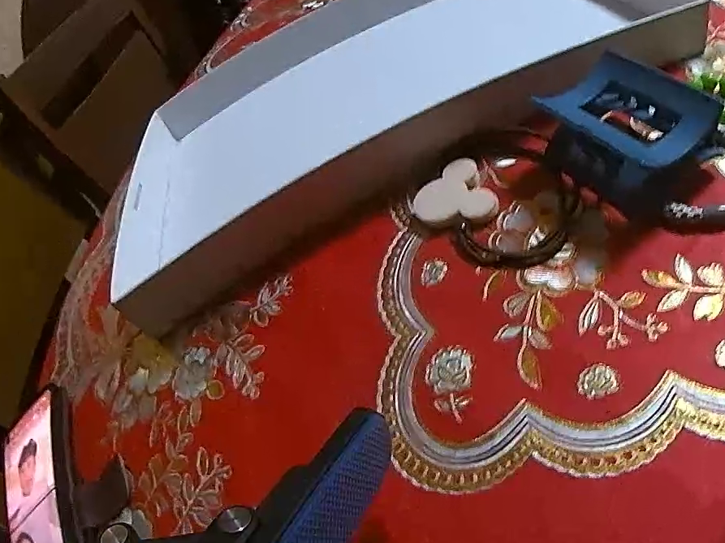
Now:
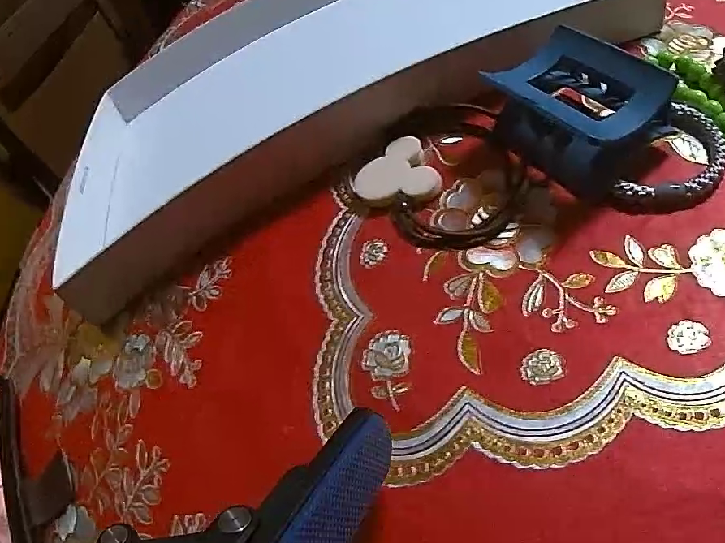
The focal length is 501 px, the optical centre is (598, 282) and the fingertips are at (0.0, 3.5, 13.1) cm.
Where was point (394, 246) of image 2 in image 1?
[453, 265]
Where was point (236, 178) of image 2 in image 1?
[298, 198]
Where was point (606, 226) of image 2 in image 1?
[657, 246]
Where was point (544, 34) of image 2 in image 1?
[592, 59]
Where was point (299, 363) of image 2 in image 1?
[363, 376]
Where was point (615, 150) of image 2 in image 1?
[665, 173]
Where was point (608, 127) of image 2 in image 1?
[657, 151]
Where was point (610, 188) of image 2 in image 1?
[661, 210]
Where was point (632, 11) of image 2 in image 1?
[675, 34]
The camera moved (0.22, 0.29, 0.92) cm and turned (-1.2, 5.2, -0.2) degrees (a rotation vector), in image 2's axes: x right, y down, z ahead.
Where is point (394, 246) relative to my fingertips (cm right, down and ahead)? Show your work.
Match in image 1: (453, 265)
Lens distortion: small
Without the rotation = (453, 265) rotated by (1.2, -5.2, 0.2) degrees = (402, 253)
Disparity in x = 402 − 394 = 8 px, too small to triangulate
Estimated depth ≈ 16.9 cm
Right of the camera ≈ -7.3 cm
Down from the camera ≈ -1.3 cm
From the fingertips = (right, down, depth) − fingertips = (-7.3, -1.3, 16.9) − (0.0, 3.5, 13.1) = (-7.3, -4.8, 3.8) cm
Would the fingertips close on that exact spot? no
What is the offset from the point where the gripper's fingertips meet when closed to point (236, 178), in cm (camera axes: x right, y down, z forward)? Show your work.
Match in image 1: (298, 198)
Lens distortion: too large to triangulate
Estimated depth ≈ 15.8 cm
Right of the camera ≈ -14.4 cm
Down from the camera ≈ -4.1 cm
From the fingertips = (right, down, depth) − fingertips = (-14.4, -4.1, 15.8) − (0.0, 3.5, 13.1) = (-14.4, -7.6, 2.7) cm
Would the fingertips close on that exact spot? no
